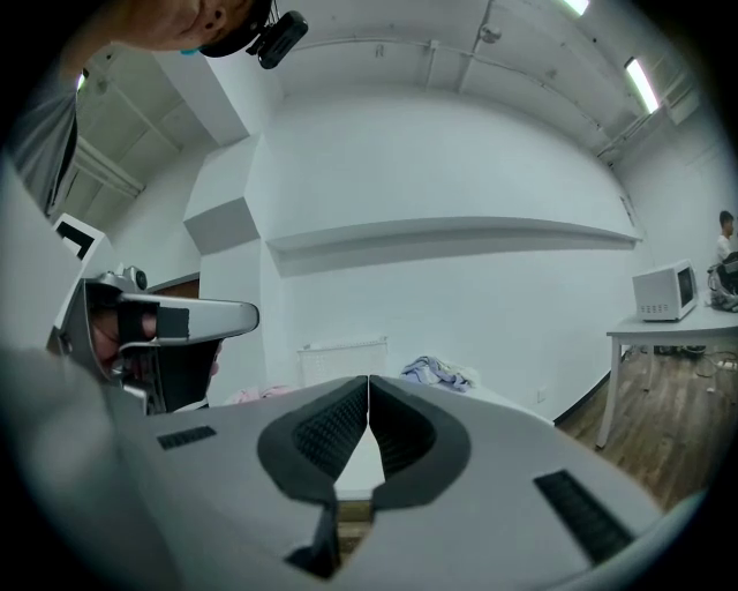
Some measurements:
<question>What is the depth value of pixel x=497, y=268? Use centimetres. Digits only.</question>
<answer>87.8</answer>
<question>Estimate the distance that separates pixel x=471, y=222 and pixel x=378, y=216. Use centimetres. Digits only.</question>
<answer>51.1</answer>
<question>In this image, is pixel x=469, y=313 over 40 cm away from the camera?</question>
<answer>yes</answer>
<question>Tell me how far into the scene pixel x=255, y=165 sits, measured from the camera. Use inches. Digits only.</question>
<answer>25.7</answer>
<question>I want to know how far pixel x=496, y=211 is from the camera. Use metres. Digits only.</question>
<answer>0.765</answer>
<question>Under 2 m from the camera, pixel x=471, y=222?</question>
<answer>yes</answer>
